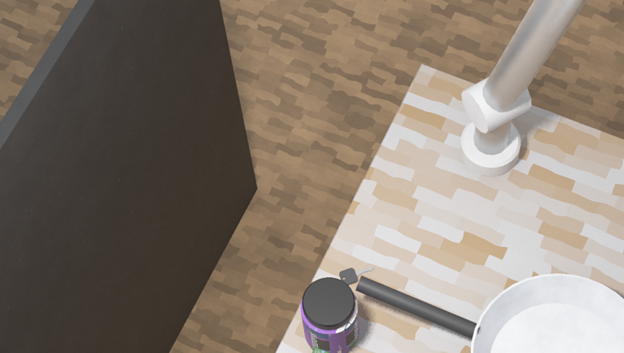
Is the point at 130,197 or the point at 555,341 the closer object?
the point at 555,341

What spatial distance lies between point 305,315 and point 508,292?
0.929 ft

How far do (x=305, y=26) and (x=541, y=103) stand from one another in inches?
21.10

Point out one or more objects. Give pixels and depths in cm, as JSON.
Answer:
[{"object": "jar", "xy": [330, 315], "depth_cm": 177.6}]

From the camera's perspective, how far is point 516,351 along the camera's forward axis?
1858mm

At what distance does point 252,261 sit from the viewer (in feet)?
9.050

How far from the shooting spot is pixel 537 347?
6.099 ft

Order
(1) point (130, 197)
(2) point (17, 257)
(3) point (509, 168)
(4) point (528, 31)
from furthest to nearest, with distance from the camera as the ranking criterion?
(1) point (130, 197) > (3) point (509, 168) > (2) point (17, 257) > (4) point (528, 31)

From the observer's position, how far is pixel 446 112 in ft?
6.663

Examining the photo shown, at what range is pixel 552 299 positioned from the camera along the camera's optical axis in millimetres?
1882

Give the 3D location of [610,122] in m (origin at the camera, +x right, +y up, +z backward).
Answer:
(0.618, 0.112, -2.855)

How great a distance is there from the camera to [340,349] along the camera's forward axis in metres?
1.847

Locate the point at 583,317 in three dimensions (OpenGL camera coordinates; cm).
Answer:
(36.9, -19.2, -187.4)

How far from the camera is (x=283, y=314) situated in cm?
270.5

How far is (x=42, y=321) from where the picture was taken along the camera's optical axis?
2.023 metres

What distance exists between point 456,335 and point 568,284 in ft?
0.546

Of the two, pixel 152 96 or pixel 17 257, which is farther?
pixel 152 96

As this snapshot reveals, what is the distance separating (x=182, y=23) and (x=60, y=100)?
350mm
